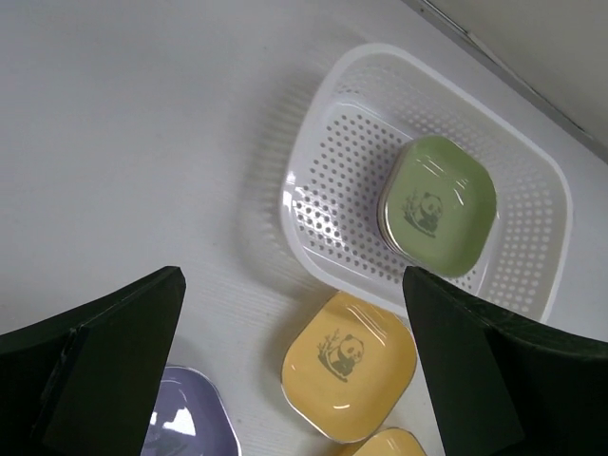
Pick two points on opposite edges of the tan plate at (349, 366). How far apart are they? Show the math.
Actual span ≈ 13.1 cm
Edge pixels: (304, 328), (394, 404)
Apparent span = √((394 - 304)² + (404 - 328)²) = 118 px
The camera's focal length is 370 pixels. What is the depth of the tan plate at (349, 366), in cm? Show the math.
Distance from the camera = focal length · actual span / apparent span = 370 · 13.1 / 118 = 41.1 cm
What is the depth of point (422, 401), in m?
0.461
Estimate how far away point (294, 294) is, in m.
0.401
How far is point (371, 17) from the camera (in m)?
0.447
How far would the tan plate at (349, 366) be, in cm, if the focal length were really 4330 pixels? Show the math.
Distance from the camera = focal length · actual span / apparent span = 4330 · 13.1 / 118 = 480.7 cm
